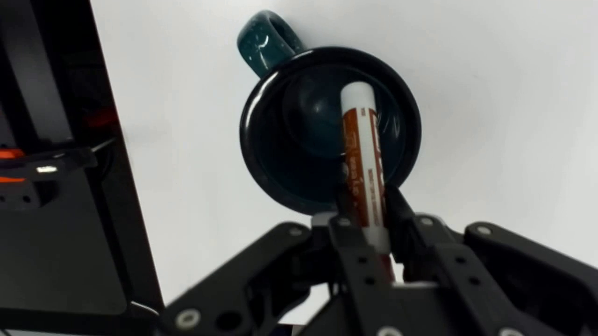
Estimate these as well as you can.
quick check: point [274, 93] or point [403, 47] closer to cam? point [274, 93]
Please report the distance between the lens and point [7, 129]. 28 centimeters
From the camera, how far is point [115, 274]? 36 centimeters
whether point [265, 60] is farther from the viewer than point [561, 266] yes
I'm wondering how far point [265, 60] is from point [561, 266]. 16 centimeters
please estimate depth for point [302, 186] 22 centimeters
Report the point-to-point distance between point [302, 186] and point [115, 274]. 25 centimeters
